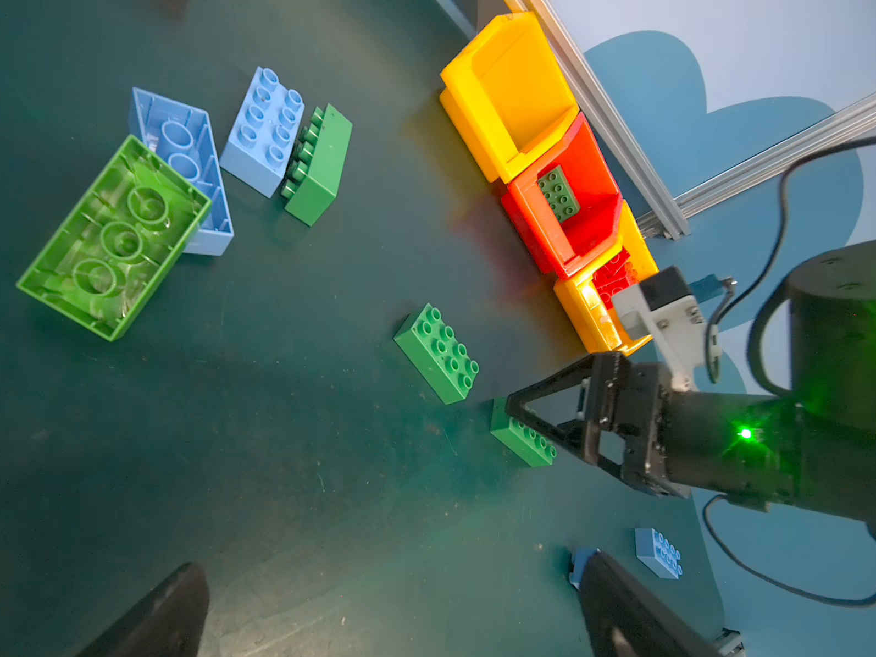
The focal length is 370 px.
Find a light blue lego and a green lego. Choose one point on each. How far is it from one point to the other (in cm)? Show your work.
Light blue lego: at (259, 147), depth: about 20.3 cm
Green lego: at (101, 266), depth: about 13.7 cm
Gap across the image: about 8.4 cm
Depth gap = 20.3 - 13.7 = 6.6 cm
Straight-line distance = sqrt(gap across the image^2 + depth gap^2) = sqrt(8.4^2 + 6.6^2) = 10.7 cm
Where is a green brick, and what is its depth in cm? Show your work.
Location: (317, 161)
Opposite edges: (300, 219), (334, 108)
Span in the image = sqrt((334 - 300)^2 + (219 - 108)^2) = 116 px
Physical span: about 6.9 cm
Depth = focal length * physical span / span in the image = 370 * 6.9 / 116 = 22.0 cm
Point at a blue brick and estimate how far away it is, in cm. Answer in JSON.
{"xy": [171, 127], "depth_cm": 17.2}
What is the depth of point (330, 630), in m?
0.181
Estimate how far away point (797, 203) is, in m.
0.656
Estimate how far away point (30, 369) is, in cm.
13.6
